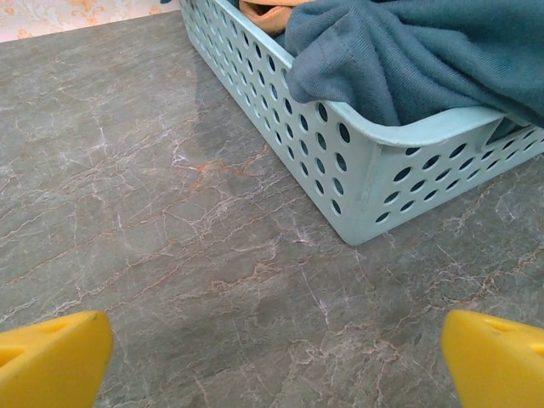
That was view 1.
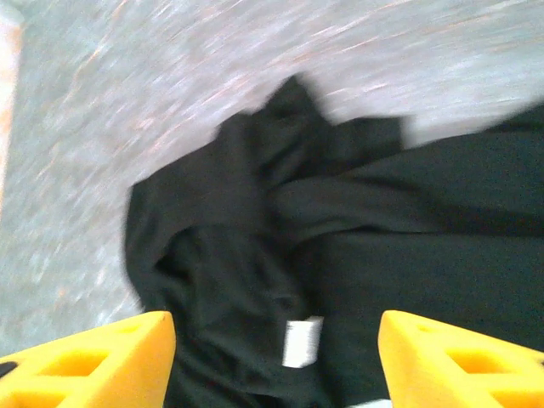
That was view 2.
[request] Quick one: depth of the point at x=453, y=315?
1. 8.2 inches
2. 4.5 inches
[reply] 1.
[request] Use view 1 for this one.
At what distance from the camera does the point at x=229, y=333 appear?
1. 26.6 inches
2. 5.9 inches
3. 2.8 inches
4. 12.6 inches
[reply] 2.
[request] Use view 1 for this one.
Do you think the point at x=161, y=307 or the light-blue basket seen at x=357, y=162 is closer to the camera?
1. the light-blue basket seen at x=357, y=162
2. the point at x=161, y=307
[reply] 1.
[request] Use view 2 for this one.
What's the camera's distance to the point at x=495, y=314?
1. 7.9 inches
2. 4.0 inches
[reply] 1.
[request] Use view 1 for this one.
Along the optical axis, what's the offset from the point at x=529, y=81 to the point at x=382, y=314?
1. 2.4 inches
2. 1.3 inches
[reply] 1.
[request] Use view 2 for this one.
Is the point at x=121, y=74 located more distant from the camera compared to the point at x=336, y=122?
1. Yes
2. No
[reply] 1.
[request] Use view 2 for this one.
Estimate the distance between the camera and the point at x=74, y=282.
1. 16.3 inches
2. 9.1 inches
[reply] 1.
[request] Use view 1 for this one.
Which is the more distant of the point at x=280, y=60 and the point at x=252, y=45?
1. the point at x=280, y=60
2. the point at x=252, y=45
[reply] 2.
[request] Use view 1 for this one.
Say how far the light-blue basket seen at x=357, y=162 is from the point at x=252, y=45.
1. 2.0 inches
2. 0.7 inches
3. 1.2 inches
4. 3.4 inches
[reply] 4.
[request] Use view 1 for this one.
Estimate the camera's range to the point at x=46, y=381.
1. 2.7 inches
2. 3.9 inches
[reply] 1.
